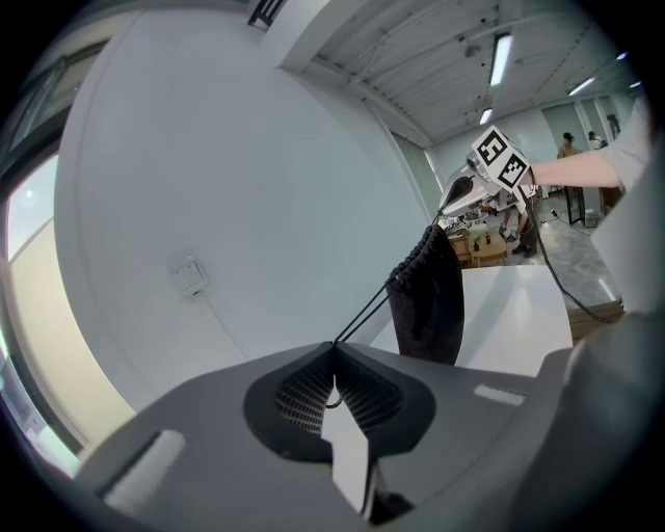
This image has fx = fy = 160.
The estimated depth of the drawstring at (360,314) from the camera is 68.4 cm.
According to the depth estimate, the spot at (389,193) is 112.4 cm from the camera.
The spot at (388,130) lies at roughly 145.6 cm from the camera.
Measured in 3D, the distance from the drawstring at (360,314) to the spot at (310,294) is 26.2 cm.
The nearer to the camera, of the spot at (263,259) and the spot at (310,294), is the spot at (263,259).
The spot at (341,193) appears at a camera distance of 77.5 cm.
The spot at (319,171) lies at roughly 70.2 cm from the camera.
